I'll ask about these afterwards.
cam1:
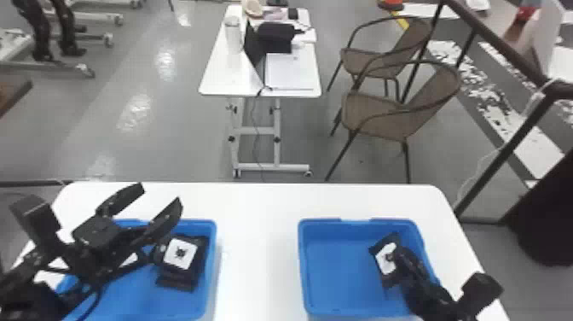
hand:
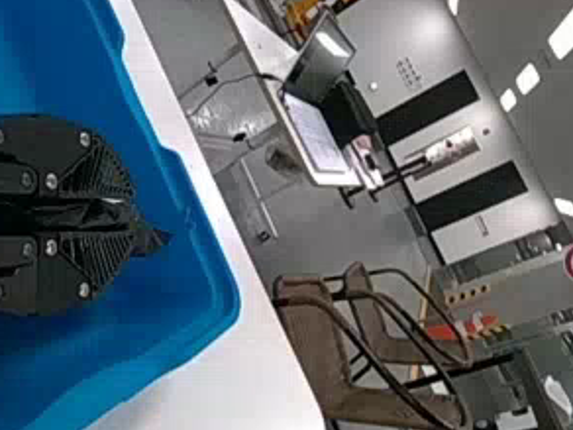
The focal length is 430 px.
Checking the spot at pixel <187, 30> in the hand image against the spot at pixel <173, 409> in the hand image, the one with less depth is the spot at pixel <173, 409> in the hand image.
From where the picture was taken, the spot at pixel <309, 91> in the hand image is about 4 ft away.
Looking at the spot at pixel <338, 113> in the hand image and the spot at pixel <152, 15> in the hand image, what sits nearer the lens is the spot at pixel <338, 113> in the hand image.
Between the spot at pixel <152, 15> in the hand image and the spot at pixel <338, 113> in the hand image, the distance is 5 ft.
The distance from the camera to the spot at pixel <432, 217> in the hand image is 33 ft.
